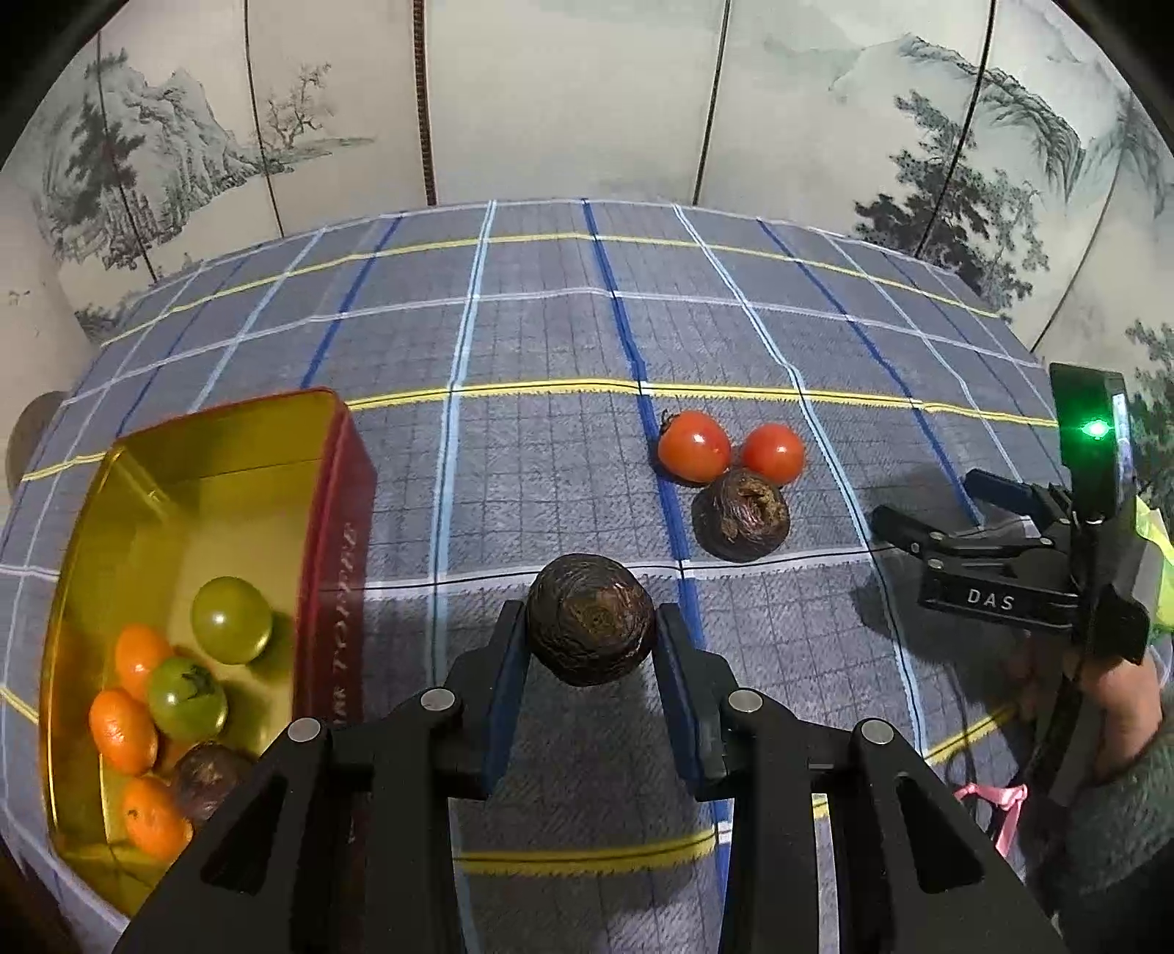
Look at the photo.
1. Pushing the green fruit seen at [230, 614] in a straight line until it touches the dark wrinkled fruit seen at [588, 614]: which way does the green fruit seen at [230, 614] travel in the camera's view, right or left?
right
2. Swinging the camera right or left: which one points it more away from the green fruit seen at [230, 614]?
right
